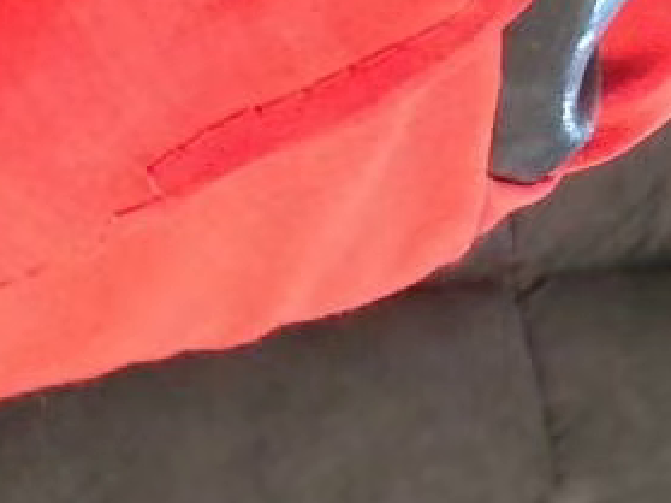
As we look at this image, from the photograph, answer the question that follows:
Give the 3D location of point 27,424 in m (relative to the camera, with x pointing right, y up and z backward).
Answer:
(-0.148, -0.083, -0.458)

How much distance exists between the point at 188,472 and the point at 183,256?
418 millimetres

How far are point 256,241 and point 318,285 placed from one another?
16mm

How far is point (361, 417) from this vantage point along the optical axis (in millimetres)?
513

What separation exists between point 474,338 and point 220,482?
0.175 metres

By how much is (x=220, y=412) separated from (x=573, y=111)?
16.65 inches

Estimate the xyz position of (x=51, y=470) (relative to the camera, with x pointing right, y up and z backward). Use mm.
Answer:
(-135, -103, -455)

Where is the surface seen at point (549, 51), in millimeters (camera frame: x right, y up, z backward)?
(16, 15, -72)

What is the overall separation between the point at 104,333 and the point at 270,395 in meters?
0.420

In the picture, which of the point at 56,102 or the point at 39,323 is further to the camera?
the point at 39,323

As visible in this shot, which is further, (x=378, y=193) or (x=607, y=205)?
(x=607, y=205)

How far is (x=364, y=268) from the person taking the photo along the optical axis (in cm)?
9.1

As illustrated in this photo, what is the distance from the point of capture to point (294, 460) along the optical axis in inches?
19.39

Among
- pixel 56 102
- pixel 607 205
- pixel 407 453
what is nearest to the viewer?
pixel 56 102

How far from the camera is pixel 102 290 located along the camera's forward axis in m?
0.076

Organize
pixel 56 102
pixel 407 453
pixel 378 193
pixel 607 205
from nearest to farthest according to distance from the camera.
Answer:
pixel 56 102
pixel 378 193
pixel 407 453
pixel 607 205

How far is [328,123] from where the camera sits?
0.061m

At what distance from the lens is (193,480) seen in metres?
0.473

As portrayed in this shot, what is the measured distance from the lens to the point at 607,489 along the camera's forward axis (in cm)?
56.2

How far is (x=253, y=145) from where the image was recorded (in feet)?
0.198

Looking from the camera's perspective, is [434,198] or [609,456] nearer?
[434,198]

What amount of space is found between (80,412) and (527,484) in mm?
252

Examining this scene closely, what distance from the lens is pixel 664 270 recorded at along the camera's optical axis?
0.617 m
